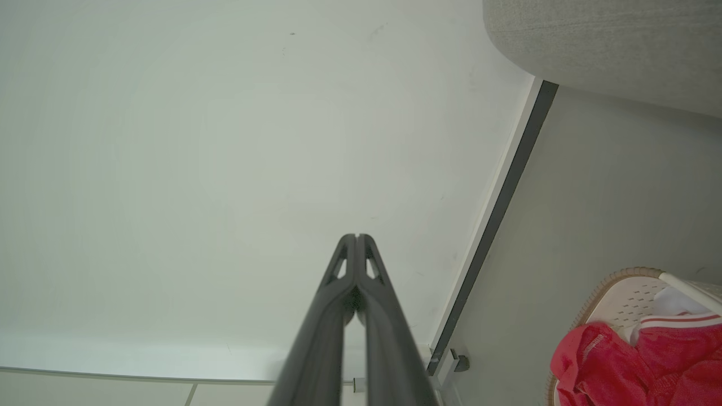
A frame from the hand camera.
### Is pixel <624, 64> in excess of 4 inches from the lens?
Yep

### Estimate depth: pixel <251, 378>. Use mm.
Somewhere near 821 millimetres.

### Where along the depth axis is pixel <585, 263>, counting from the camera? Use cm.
Somewhere near 53.4 centimetres.

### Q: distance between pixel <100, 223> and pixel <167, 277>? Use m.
About 0.224 metres apart.

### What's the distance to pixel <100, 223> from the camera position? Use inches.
Pixel <100, 223> sits about 27.9 inches away.

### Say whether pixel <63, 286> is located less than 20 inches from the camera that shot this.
Nope

